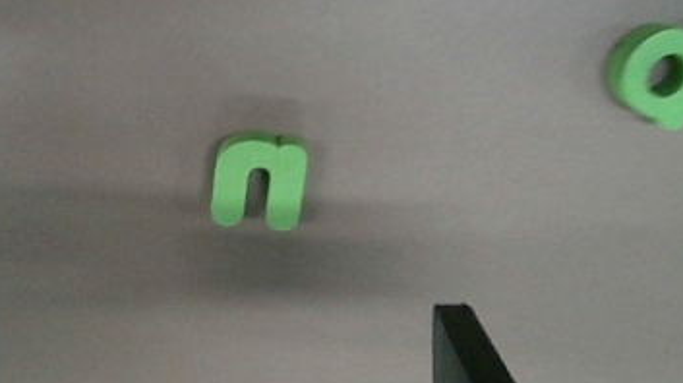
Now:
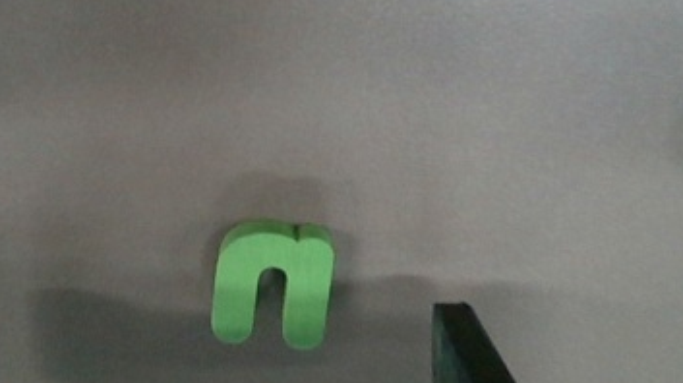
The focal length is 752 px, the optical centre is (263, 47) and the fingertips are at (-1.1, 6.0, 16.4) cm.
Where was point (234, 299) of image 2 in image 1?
[229, 192]
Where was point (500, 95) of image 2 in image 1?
[441, 35]
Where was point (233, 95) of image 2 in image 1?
[228, 32]
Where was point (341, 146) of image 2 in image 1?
[314, 73]
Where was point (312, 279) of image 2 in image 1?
[290, 177]
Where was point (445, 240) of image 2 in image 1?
[396, 150]
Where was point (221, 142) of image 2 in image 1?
[218, 69]
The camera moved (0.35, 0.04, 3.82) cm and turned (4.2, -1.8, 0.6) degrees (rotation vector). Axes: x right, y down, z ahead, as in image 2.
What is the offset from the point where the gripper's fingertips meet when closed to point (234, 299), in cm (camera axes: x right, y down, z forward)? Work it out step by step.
In image 1: (229, 192)
Lens distortion: small
Without the rotation = (229, 192) rotated by (-4.2, 1.8, -0.6) degrees = (254, 250)
Shift in y = 250 - 299 = -49 px
Pixels from centre = 250 - 47 = 203 px
Depth = (focal length * move down - pixels from centre * move ahead) / shift = (752 * 0.04 - 203 * 3.82) / (-49) = (30.08 - 775.46) / (-49) = -745.38 / (-49) = 15.2 cm
Right of the camera = (x - centre x) * depth / focal length = (234 - 263) * 15.2 / 752 = -0.6 cm
Down from the camera = (y - centre y) * depth / focal length = (299 - 47) * 15.2 / 752 = 5.1 cm
From the fingertips = (right, down, depth) - fingertips = (-0.6, 5.1, 15.2) - (-1.1, 6.0, 16.4) = (0.5, -0.9, -1.2) cm
If I closed now, would that point be between the fingertips? yes
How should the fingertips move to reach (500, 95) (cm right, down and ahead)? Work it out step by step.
In image 1: (441, 35)
Lens distortion: small
Without the rotation = (441, 35) rotated by (-4.2, 1.8, -0.6) degrees = (467, 88)
Shift in x = 467 - 500 = -33 px
Pixels from centre = 467 - 263 = 204 px
Depth = (focal length * move right - pixels from centre * move ahead) / shift = (752 * 0.35 - 204 * 3.82) / (-33) = (263.2 - 779.28) / (-33) = -516.08 / (-33) = 15.6 cm
Right of the camera = (x - centre x) * depth / focal length = (500 - 263) * 15.6 / 752 = 4.9 cm
Down from the camera = (y - centre y) * depth / focal length = (95 - 47) * 15.6 / 752 = 1.0 cm
From the fingertips = (right, down, depth) - fingertips = (4.9, 1.0, 15.6) - (-1.1, 6.0, 16.4) = (6.0, -5.0, -0.8) cm
If I closed now, would that point be between the fingertips? no
